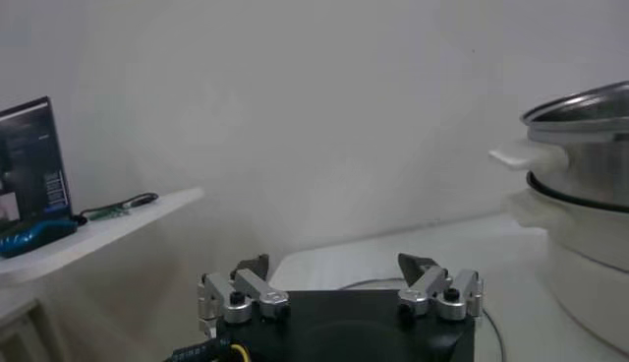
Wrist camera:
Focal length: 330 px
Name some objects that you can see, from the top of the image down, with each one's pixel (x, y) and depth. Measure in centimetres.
1. black laptop: [34, 197]; 65.7 cm
2. white shelf: [88, 238]; 42.1 cm

